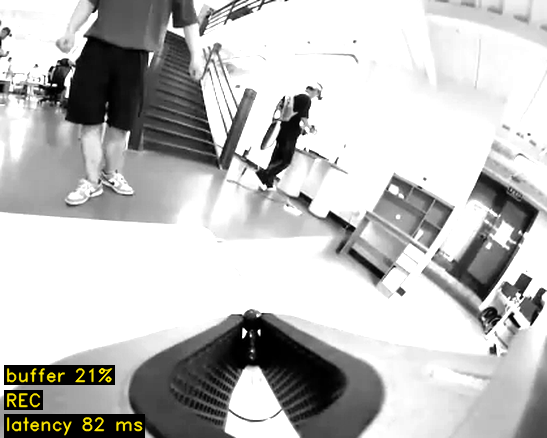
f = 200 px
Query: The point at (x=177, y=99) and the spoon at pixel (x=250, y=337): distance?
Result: Approximately 408 cm.
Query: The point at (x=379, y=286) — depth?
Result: About 228 cm.
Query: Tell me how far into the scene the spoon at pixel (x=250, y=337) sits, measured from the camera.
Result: The camera is 9 cm from the spoon at pixel (x=250, y=337).
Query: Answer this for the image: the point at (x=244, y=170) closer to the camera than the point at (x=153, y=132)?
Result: no
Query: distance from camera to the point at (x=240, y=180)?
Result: Its depth is about 285 cm.
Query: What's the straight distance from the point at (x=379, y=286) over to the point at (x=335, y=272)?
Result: Looks like 66 cm.
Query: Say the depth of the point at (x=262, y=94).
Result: It's 429 cm away.
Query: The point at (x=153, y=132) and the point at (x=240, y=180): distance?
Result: That's roughly 147 cm.
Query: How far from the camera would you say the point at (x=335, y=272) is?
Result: 222 cm or so.
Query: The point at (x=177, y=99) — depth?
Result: It's 303 cm away.
